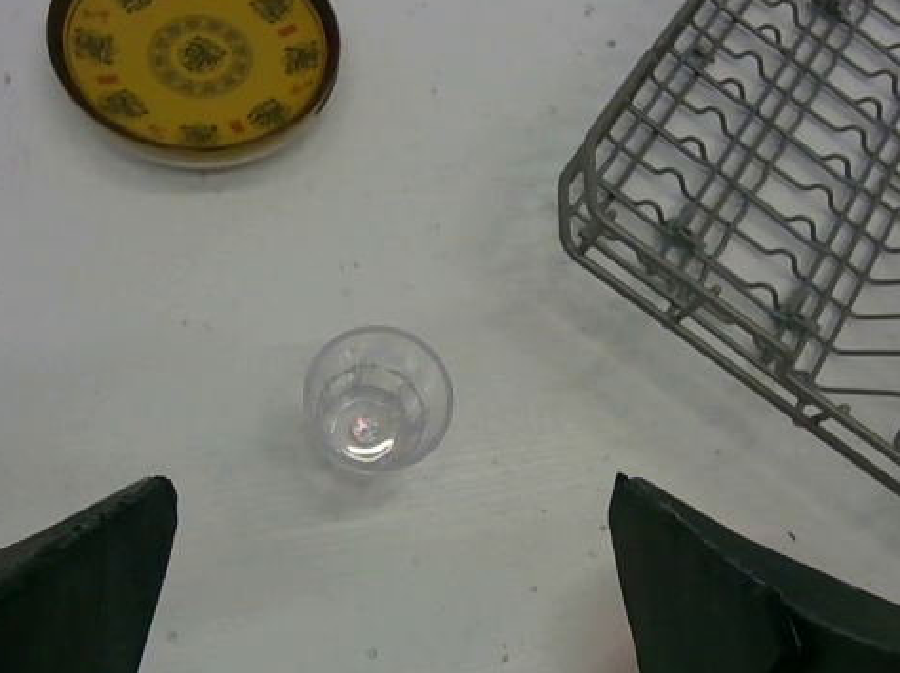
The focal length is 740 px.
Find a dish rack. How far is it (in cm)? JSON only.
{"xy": [792, 185], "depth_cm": 46.4}
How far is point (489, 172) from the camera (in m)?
0.433
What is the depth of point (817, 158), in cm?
46.9
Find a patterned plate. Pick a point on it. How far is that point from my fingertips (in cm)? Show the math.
Where the fingertips would meet: pixel (385, 531), depth ≈ 14.8 cm
Patterned plate: pixel (196, 50), depth ≈ 40.4 cm
Forward = object depth - fingertip depth = 40.4 - 14.8 = 25.6 cm
Right of the fingertips ≈ -11.8 cm
Down from the fingertips ≈ -22.1 cm
Distance = √(forward² + right² + down²) = √(25.6² + (-11.8)² + (-22.1)²) = 35.8 cm
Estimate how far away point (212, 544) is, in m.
0.351
